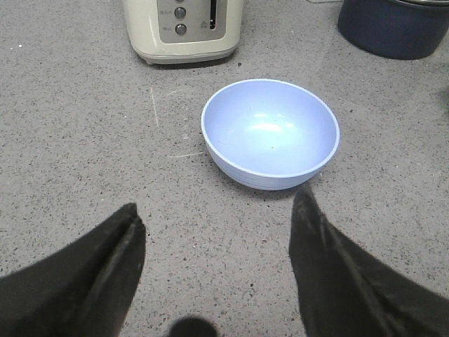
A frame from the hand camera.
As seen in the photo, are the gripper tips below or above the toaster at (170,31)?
below

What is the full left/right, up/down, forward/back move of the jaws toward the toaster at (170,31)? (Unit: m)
0.060 to the left / 0.063 up / 0.350 forward

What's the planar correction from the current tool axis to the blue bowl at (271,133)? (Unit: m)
0.057 to the right / 0.043 down

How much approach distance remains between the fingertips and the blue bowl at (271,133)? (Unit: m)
0.274

